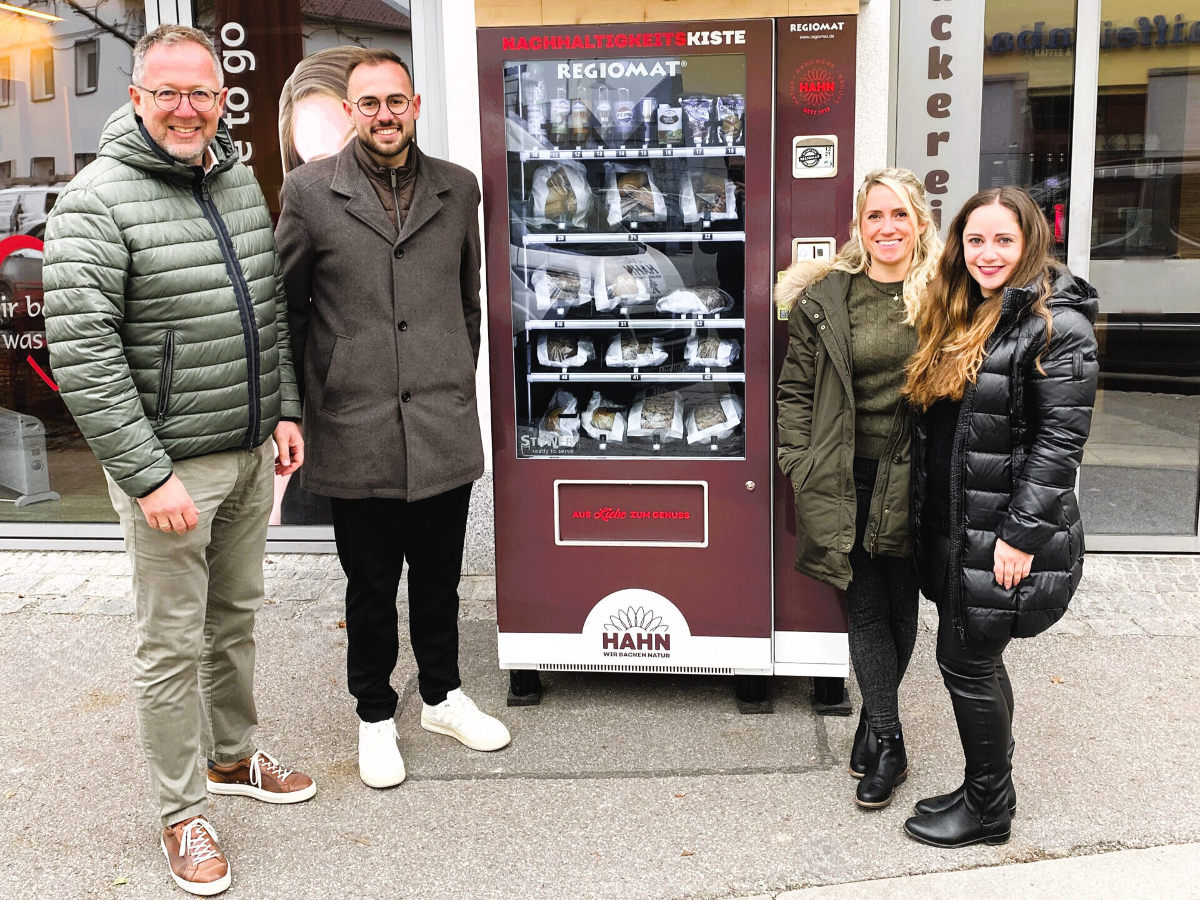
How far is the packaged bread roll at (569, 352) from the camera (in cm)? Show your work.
Edge pixels: (536, 350), (594, 350)
Actual size ≈ 20.5 cm
Size in the image = 594 - 536 = 58 px
Focal length ≈ 1080 px
Distance = focal length * actual size / size in the image = 1080 * 20.5 / 58 = 381.7 cm
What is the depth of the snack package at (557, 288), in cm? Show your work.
Edge pixels: (530, 282), (592, 282)
Actual size ≈ 21.7 cm
Size in the image = 592 - 530 = 62 px
Distance = focal length * actual size / size in the image = 1080 * 21.7 / 62 = 378.0 cm
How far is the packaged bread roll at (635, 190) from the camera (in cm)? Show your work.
Edge pixels: (613, 163), (613, 225)
Actual size ≈ 21.6 cm
Size in the image = 225 - 163 = 62 px
Distance = focal length * actual size / size in the image = 1080 * 21.6 / 62 = 376.3 cm
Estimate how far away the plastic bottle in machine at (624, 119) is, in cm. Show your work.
Edge pixels: (625, 87), (624, 143)
Actual size ≈ 19.1 cm
Size in the image = sqrt((625 - 624)^2 + (143 - 87)^2) = 56 px
Distance = focal length * actual size / size in the image = 1080 * 19.1 / 56 = 368.4 cm
